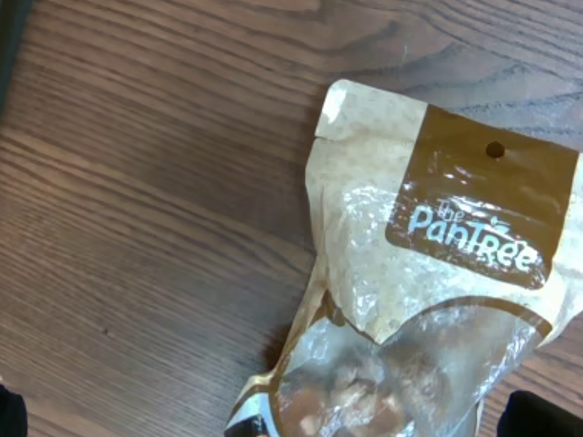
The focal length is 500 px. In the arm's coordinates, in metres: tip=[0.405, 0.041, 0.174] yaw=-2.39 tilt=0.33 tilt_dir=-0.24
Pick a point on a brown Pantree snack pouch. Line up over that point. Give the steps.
Brown Pantree snack pouch: at (480, 227)
Spot straight below the gripper: (314, 250)
Gap right in the image ≈ 0.072 m
Gap up in the image ≈ 0.018 m
Image right, in the arm's axes = (cos(yaw), sin(yaw)) = (cos(-2.39), sin(-2.39)) = (-0.731, -0.683)
Image up, in the arm's axes = (-sin(yaw), cos(yaw)) = (0.683, -0.731)
Move = gap right * image right + gap up * image up = 0.072 * (-0.731, -0.683) + 0.018 * (0.683, -0.731) = (-0.040, -0.062) m
Goal = tip + move = (0.405, 0.041) + (-0.040, -0.062) = (0.365, -0.021) m
Length of the move = sqrt((-0.040)^2 + (-0.062)^2) = 0.074 m
Lined up to begin with (within 0.02 m)? 0.074 >= 0.02, so no
